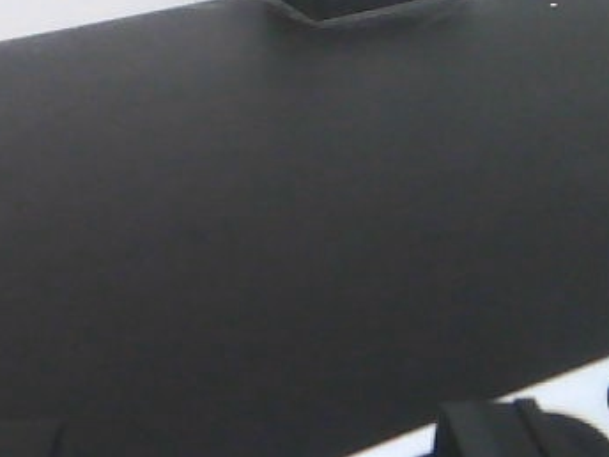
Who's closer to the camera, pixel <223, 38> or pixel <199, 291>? Pixel <199, 291>
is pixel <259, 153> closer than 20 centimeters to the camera No
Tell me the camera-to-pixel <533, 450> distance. 10 centimeters
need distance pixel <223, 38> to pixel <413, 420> 39 centimeters
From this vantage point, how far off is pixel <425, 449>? 20 centimeters
